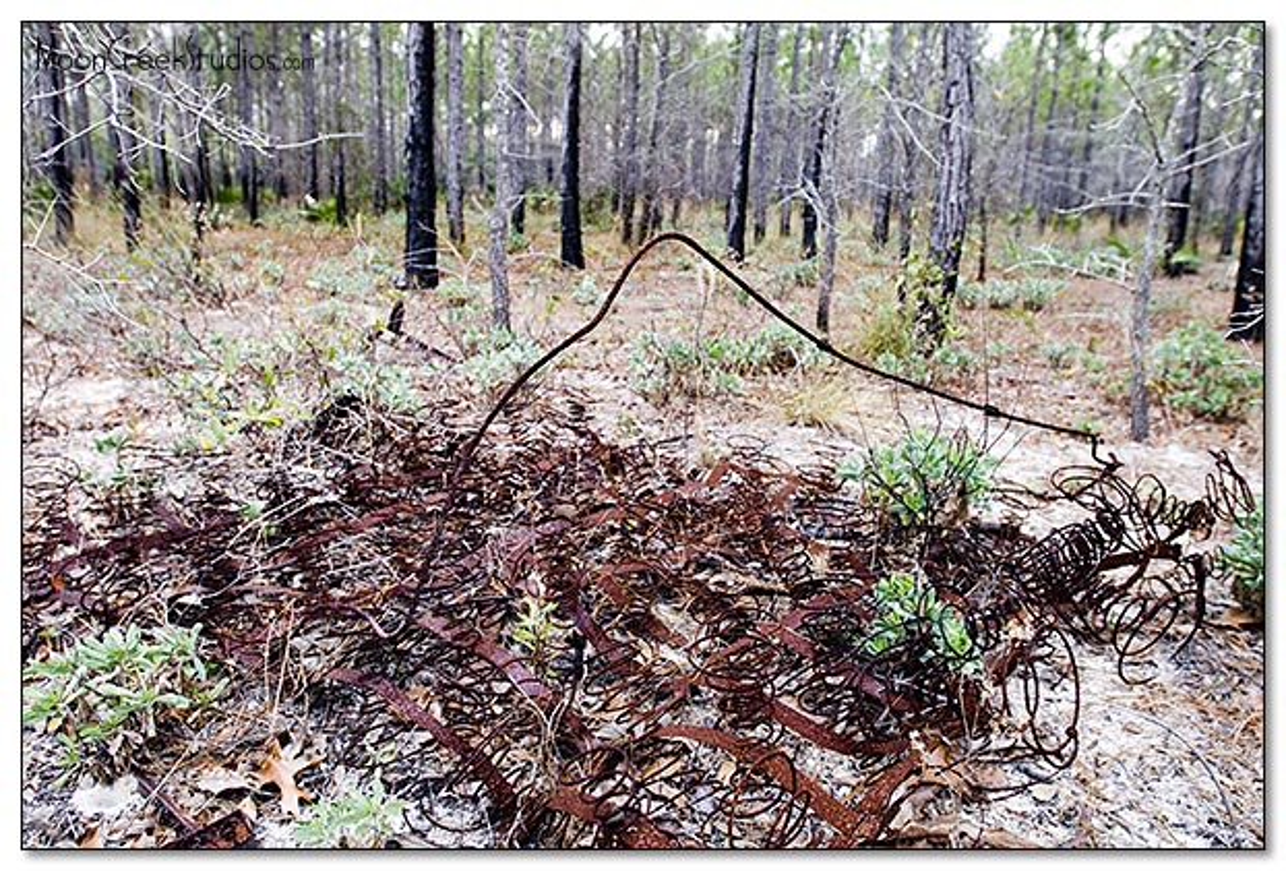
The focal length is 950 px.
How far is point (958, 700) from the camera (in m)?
1.40
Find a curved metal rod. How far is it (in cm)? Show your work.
Position in the image: (770, 307)
Edge pixels: (497, 400), (1092, 437)
Apparent size = √((1092 - 497)² + (437 - 400)²) = 596 px
True size ≈ 86.1 cm
Distance = focal length × true size / apparent size = 950 × 86.1 / 596 = 137.2 cm
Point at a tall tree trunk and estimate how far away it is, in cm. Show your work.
Position in the image: (950, 181)
Edge pixels: (937, 346), (962, 23)
Apparent size = √((962 - 937)² + (346 - 23)²) = 324 px
True size ≈ 134.6 cm
Distance = focal length × true size / apparent size = 950 × 134.6 / 324 = 394.7 cm
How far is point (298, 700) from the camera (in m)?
1.46
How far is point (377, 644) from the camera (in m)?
1.55
